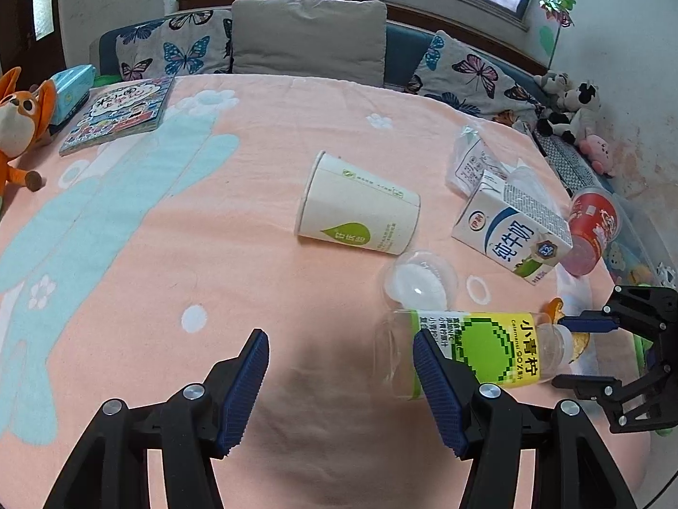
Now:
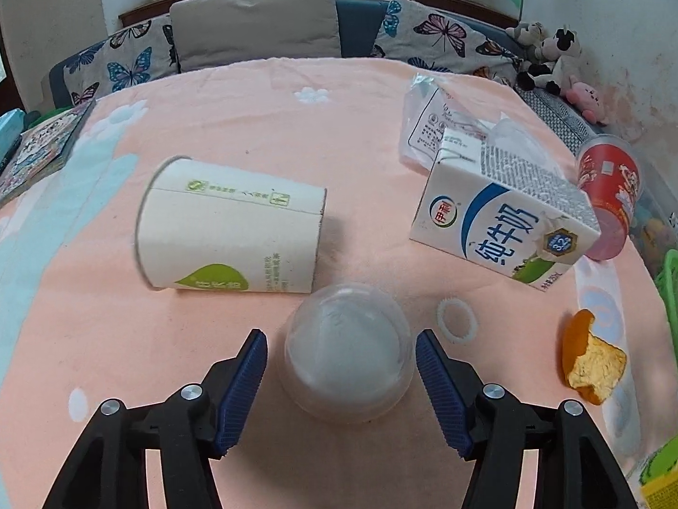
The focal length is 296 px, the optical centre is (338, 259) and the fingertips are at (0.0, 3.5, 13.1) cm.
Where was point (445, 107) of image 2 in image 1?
[482, 153]
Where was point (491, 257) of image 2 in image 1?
[502, 255]
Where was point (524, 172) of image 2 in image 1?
[528, 204]
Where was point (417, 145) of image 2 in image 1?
[460, 176]
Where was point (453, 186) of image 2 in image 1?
[486, 205]
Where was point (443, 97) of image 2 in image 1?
[482, 145]
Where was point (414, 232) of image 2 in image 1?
[456, 232]
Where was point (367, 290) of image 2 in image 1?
[433, 257]
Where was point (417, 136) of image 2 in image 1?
[461, 170]
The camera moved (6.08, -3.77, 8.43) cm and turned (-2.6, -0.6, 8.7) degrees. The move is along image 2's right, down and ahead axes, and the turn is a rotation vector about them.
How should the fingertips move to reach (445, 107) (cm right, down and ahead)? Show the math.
In image 1: (482, 153)
Lens distortion: too large to triangulate
Depth ≈ 20.8 cm
Right of the camera ≈ 8.7 cm
Down from the camera ≈ -12.5 cm
From the fingertips = (right, down, depth) - fingertips = (8.7, -12.5, 20.8) - (0.0, 3.5, 13.1) = (8.7, -16.0, 7.7) cm
Between the fingers? no
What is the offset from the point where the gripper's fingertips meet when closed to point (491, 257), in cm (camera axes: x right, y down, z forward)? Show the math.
In image 1: (502, 255)
Lens distortion: too large to triangulate
Depth ≈ 16.5 cm
Right of the camera ≈ 9.4 cm
Down from the camera ≈ -0.1 cm
From the fingertips = (right, down, depth) - fingertips = (9.4, -0.1, 16.5) - (0.0, 3.5, 13.1) = (9.4, -3.6, 3.4) cm
Between the fingers? no
